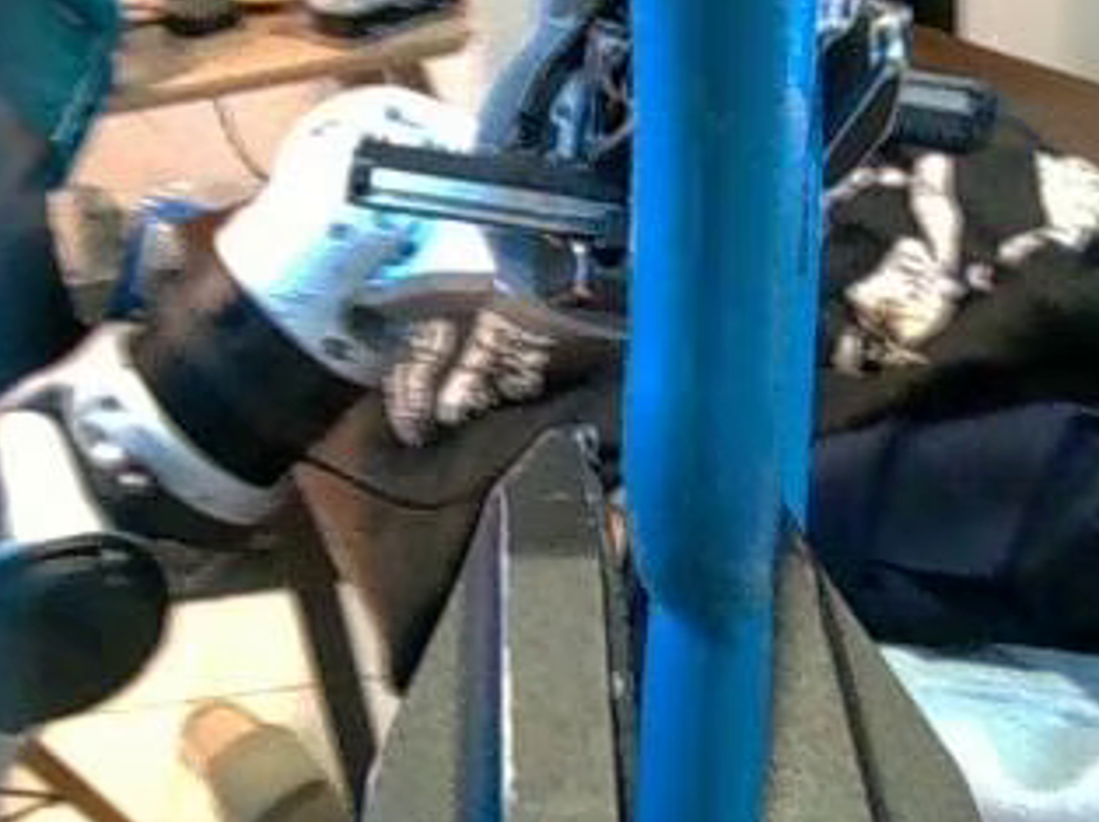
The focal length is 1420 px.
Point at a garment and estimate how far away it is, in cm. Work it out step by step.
Position in the image: (1048, 522)
Opposite edges: (1014, 640), (1021, 405)
Size in the image = sqrt((1021 - 1014)**2 + (640 - 405)**2) = 235 px
True size ~ 7.0 cm
Distance from the camera = focal length * true size / size in the image = 1420 * 7.0 / 235 = 42.3 cm
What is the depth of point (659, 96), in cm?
6.5
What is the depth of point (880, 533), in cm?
40.4
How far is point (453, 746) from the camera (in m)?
0.077
